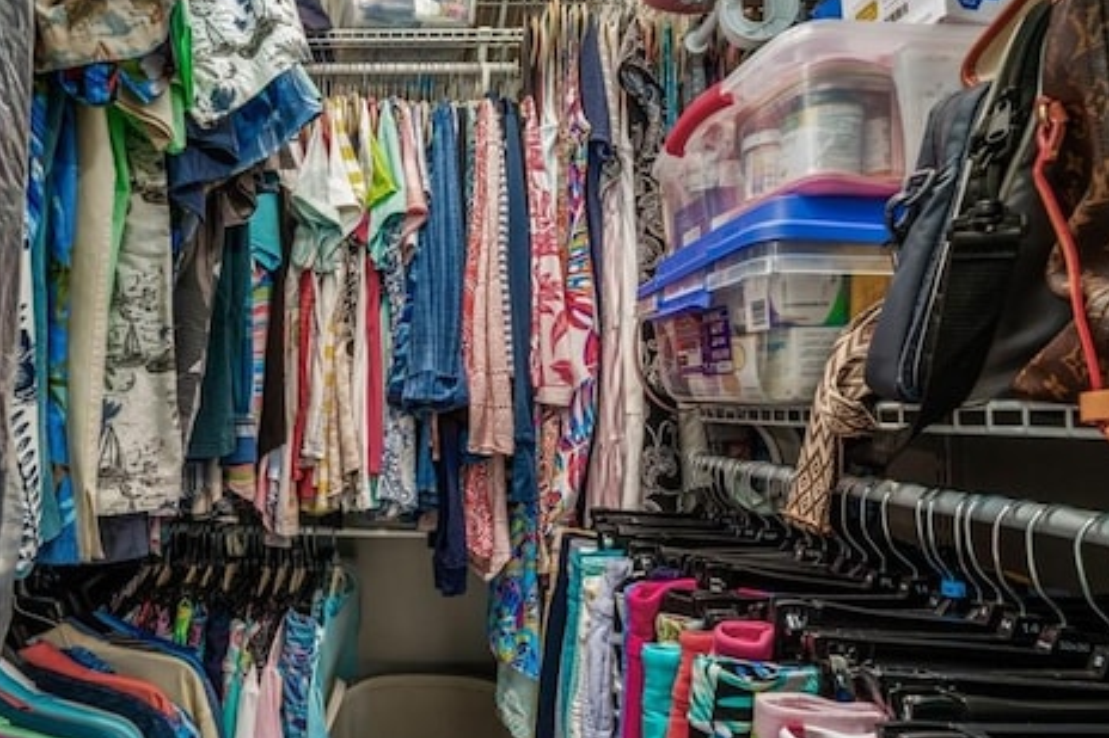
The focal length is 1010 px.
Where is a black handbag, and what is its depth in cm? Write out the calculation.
Position in the image: (971, 249)
Edge pixels: (933, 421), (1028, 10)
Span in pixels = √((1028 - 933)² + (421 - 10)²) = 422 px
Actual span ≈ 32.2 cm
Distance = focal length × actual span / span in pixels = 1010 × 32.2 / 422 = 77.1 cm
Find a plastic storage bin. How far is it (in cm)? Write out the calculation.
Position in the image: (809, 120)
Edge pixels: (663, 192), (976, 34)
Span in pixels = √((976 - 663)² + (192 - 34)²) = 351 px
Actual span ≈ 37.8 cm
Distance = focal length × actual span / span in pixels = 1010 × 37.8 / 351 = 108.8 cm
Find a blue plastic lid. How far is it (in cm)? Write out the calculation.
Position in the image: (777, 228)
Edge pixels: (639, 287), (887, 201)
Span in pixels = √((887 - 639)² + (287 - 201)²) = 262 px
Actual span ≈ 28.0 cm
Distance = focal length × actual span / span in pixels = 1010 × 28.0 / 262 = 107.9 cm
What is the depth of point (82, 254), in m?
0.94
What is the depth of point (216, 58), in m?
0.97
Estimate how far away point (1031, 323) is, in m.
0.75
